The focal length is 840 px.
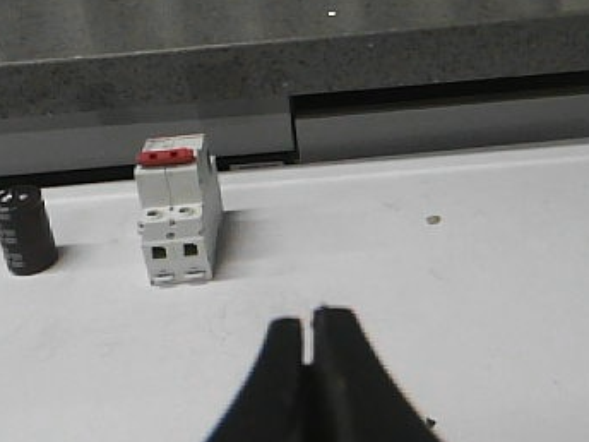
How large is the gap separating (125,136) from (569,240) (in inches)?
11.82

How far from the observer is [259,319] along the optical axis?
445mm

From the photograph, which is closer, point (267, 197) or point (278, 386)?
point (278, 386)

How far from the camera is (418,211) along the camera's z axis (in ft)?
1.71

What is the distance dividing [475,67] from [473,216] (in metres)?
0.10

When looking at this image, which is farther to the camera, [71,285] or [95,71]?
[95,71]

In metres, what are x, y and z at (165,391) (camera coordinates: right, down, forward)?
(-0.061, 0.079, 0.406)

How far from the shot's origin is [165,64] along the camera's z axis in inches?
21.39

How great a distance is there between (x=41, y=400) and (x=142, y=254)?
0.404 feet

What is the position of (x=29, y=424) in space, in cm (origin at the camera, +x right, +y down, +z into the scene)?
(-12.0, 9.1, 39.6)

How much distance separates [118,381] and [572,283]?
0.23 m

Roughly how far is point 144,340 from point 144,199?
7.8 centimetres

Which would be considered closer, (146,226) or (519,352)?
(519,352)

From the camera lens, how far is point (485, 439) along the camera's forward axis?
1.166 ft

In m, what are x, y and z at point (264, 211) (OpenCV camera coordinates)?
(-0.019, -0.006, 0.541)

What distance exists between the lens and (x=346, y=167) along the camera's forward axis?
0.58m

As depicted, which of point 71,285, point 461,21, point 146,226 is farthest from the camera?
point 461,21

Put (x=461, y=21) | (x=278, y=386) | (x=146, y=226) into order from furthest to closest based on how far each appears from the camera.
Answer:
(x=461, y=21)
(x=146, y=226)
(x=278, y=386)

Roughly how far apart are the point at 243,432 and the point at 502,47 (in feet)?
1.60

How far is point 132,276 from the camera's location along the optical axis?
1.619ft

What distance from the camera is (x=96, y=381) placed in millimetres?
418

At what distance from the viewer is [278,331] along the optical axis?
107 millimetres

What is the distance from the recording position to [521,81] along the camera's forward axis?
1.889 ft
